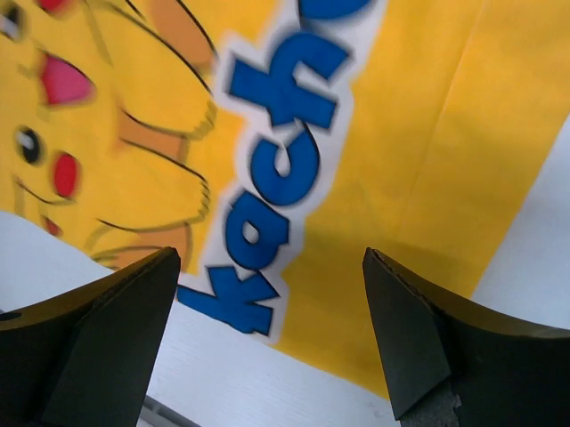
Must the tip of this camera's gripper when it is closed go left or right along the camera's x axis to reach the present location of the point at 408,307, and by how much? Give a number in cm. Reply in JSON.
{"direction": "right", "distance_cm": 4.1}

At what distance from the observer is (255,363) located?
25.5 centimetres

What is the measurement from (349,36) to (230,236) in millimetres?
135

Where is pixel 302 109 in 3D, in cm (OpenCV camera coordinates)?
(0.9, -5.9, 18.9)

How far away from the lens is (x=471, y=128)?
6.40 inches

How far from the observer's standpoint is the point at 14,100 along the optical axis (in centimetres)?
26.9

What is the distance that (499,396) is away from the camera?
0.198ft

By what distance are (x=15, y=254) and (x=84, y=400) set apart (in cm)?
32.6

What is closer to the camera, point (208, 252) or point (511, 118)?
point (511, 118)

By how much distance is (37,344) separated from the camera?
6.4cm

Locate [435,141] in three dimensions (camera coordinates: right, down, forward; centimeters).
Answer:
(7.3, -3.8, 16.9)

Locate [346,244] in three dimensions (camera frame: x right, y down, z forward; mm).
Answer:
(35, 15, 201)

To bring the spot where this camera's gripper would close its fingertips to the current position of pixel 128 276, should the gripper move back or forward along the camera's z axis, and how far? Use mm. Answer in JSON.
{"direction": "back", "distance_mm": 44}

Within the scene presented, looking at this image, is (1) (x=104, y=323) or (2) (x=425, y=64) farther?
(2) (x=425, y=64)

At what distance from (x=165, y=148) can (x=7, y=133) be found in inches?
6.33

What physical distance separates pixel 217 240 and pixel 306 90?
0.366 feet

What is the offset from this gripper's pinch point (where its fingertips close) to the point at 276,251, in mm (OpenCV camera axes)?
(1, 4, 70)

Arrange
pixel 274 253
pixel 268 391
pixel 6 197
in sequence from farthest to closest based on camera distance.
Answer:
pixel 6 197
pixel 268 391
pixel 274 253

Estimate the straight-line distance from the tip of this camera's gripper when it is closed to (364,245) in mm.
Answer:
70

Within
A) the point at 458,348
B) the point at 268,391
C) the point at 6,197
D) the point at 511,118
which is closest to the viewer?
the point at 458,348

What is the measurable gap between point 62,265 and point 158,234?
0.406ft

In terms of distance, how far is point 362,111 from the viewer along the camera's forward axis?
178mm

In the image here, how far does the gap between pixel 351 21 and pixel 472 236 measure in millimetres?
122

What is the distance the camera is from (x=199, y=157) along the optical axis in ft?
0.72

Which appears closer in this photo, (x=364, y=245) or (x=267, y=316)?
(x=364, y=245)

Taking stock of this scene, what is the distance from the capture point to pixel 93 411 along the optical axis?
0.09 metres

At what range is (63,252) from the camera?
30.1cm
